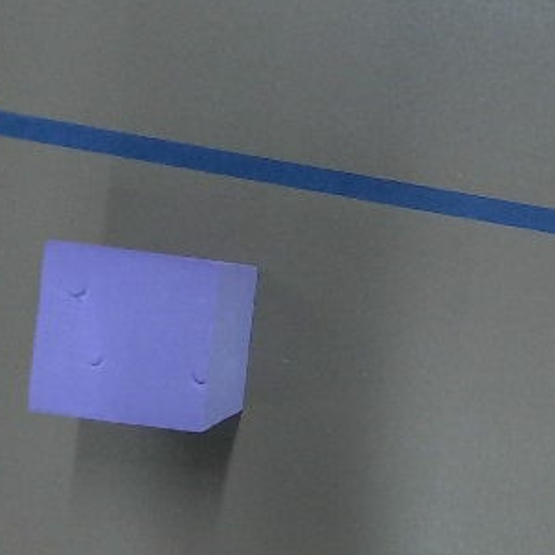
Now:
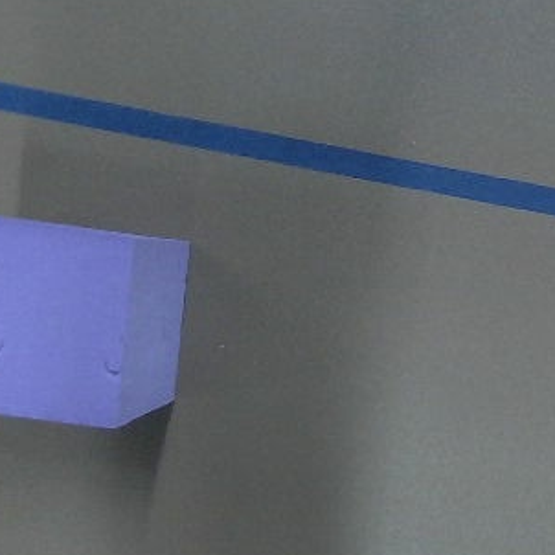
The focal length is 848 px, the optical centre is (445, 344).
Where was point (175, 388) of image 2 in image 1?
[243, 398]
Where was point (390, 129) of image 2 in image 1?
[438, 163]
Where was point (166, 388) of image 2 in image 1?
[237, 398]
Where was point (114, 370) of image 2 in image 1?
[201, 380]
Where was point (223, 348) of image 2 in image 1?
[286, 362]
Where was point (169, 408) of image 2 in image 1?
[239, 417]
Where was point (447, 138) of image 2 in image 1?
[489, 171]
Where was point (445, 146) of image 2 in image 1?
[487, 177]
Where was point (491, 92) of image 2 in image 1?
[529, 129]
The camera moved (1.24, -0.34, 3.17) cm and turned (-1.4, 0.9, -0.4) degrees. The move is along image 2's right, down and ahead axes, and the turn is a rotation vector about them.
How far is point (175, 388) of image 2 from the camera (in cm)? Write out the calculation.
In image 1: (243, 398)
Lens distortion: small
Without the rotation = (243, 398) rotated by (1.4, -0.9, 0.4) degrees = (229, 376)
Shift in x = 229 - 175 = 54 px
Pixels from centre = 229 - 445 = -216 px
Depth = (focal length * move right - pixels from centre * move ahead) / shift = (848 * 1.24 - (-216) * 3.17) / 54 = (1051.52 - (-684.72)) / 54 = 1736.24 / 54 = 32.2 cm
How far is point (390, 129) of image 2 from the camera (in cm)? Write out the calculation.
In image 1: (438, 163)
Lens distortion: small
Without the rotation = (438, 163) rotated by (1.4, -0.9, 0.4) degrees = (426, 141)
Shift in x = 426 - 390 = 36 px
Pixels from centre = 426 - 445 = -19 px
Depth = (focal length * move right - pixels from centre * move ahead) / shift = (848 * 1.24 - (-19) * 3.17) / 36 = (1051.52 - (-60.23)) / 36 = 1111.75 / 36 = 30.9 cm
